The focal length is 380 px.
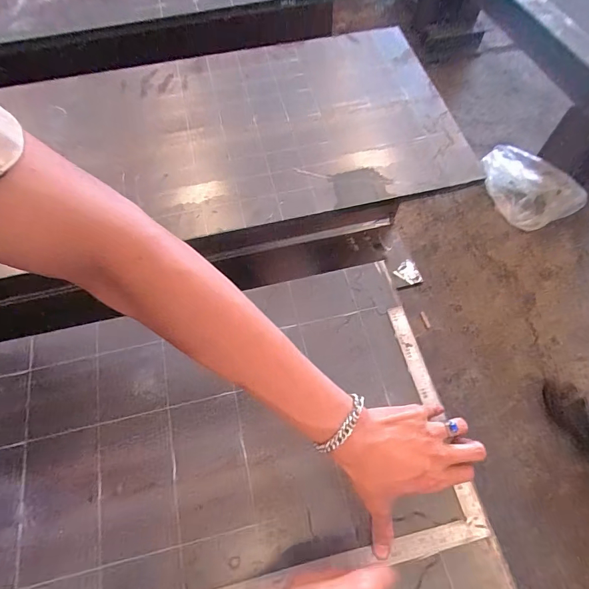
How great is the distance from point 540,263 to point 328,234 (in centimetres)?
96.6

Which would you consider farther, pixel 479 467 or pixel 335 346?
pixel 479 467

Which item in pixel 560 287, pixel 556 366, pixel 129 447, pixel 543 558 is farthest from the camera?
pixel 560 287

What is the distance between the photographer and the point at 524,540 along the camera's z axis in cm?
104.2

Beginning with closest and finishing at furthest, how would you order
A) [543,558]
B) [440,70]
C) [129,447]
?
[129,447], [543,558], [440,70]

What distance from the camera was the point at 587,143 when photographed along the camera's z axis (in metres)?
1.393

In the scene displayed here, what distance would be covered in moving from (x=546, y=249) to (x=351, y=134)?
1195 millimetres

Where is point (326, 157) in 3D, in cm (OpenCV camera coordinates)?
(5.4, -23.5, 64.8)

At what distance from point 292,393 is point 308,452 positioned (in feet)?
0.534

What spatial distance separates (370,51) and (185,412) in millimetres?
762

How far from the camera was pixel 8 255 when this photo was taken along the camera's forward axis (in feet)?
0.654

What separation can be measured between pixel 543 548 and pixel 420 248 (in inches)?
39.97

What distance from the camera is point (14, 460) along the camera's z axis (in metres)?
0.422

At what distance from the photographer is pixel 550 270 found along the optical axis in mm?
1441

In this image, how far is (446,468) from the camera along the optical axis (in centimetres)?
35.4

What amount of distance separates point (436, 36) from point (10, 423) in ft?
7.823

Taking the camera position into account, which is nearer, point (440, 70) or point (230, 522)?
point (230, 522)

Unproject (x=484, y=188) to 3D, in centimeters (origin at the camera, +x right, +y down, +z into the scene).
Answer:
(79.4, -44.5, 158.2)

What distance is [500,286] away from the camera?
4.574ft

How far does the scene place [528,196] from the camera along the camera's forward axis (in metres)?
1.508

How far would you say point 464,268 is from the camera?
4.716ft

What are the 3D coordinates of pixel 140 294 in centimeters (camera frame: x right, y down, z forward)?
(-9.5, 0.0, 23.4)

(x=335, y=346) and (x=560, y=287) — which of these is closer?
(x=335, y=346)
